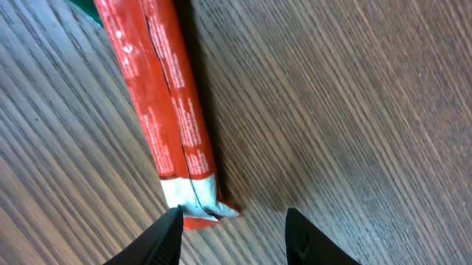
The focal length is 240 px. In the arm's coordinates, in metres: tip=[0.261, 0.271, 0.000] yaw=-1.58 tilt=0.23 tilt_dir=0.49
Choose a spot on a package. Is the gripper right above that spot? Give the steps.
Package: at (140, 21)
Spot straight below the gripper: (236, 205)
Error right in the picture ≈ -0.034 m
Error up in the picture ≈ 0.074 m
Picture right, in the arm's axes = (cos(yaw), sin(yaw)) = (cos(-1.58), sin(-1.58)) = (-0.009, -1.000)
Picture up, in the arm's axes = (-sin(yaw), cos(yaw)) = (1.000, -0.009)
Move = error right × picture right + error up × picture up = -0.034 × (-0.009, -1.000) + 0.074 × (1.000, -0.009) = (0.074, 0.033) m
New position = tip + move = (0.261, 0.271) + (0.074, 0.033) = (0.335, 0.304) m
Length of the move = √(0.074² + 0.033²) = 0.081 m
Lined up (within 0.02 m)? 0.081 ≥ 0.02, so no
